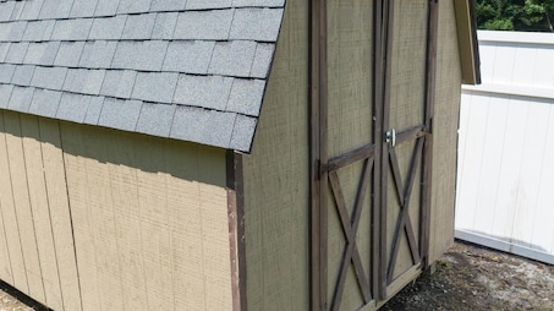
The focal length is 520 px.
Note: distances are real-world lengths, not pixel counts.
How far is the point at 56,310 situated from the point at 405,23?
3.16 metres

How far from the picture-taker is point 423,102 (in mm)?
3930

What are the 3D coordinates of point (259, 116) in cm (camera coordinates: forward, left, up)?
(221, 7, 17)

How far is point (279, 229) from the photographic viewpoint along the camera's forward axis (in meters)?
2.65

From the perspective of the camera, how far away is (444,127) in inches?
169

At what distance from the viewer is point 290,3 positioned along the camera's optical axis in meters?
2.47

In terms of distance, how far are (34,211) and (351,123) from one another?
2.26m

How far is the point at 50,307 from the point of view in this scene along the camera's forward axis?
3723 mm

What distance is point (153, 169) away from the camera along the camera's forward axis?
2.71 meters

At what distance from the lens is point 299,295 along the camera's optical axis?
2.89 m

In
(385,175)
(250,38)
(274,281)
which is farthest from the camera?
(385,175)

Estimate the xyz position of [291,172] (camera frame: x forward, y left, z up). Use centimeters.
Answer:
(268, -8, -8)

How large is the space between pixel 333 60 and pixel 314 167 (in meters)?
0.61

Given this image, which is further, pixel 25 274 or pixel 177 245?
pixel 25 274

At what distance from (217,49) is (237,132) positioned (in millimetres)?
429

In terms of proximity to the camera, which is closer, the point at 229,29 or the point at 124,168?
the point at 229,29

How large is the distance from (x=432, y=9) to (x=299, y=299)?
2.32 metres

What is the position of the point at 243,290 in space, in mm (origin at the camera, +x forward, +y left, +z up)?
(2487, 158, -645)

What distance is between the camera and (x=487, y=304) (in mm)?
4260

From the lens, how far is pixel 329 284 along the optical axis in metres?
3.15

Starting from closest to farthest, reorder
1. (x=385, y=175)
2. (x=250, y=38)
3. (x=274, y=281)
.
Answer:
(x=250, y=38)
(x=274, y=281)
(x=385, y=175)

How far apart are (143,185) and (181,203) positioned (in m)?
0.30
